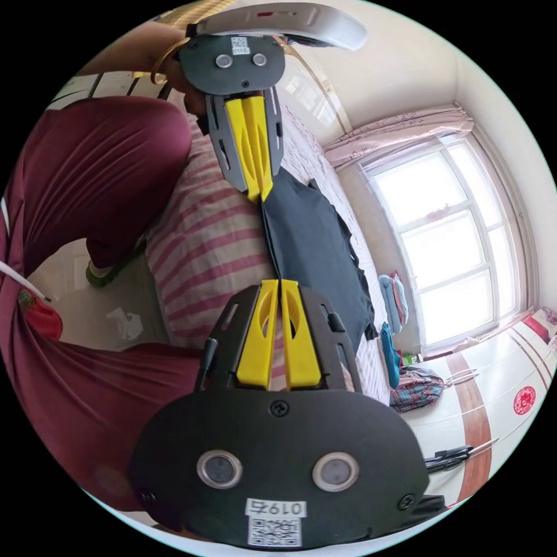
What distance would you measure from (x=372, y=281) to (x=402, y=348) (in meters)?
1.731

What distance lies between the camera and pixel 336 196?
1204 mm

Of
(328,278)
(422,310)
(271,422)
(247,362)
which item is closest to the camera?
(271,422)

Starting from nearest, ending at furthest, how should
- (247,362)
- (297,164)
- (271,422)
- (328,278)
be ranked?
(271,422) < (247,362) < (328,278) < (297,164)

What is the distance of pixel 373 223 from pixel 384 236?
0.236 meters

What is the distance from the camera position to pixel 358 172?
197.2 centimetres

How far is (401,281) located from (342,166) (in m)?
1.965

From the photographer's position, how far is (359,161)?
191.8 cm

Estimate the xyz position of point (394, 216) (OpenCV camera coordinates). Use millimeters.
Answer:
(1783, -1032, 2063)

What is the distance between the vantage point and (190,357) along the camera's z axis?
16.9cm

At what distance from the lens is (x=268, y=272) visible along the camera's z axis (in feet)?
0.732

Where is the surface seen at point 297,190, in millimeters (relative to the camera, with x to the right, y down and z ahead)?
(50, -274, 436)

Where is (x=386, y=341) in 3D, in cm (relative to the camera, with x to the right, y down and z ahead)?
(62.4, 34.5, 80.6)

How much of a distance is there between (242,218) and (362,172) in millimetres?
2651

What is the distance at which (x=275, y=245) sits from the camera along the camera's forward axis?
234 millimetres

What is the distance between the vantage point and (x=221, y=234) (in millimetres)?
216

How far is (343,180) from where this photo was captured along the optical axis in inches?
84.02

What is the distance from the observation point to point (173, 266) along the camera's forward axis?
0.259 m

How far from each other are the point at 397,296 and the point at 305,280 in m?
1.866

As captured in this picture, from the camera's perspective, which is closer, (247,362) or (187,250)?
(247,362)

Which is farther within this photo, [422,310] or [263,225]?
[422,310]

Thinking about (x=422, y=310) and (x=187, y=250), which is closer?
(x=187, y=250)

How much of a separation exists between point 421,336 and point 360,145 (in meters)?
2.963
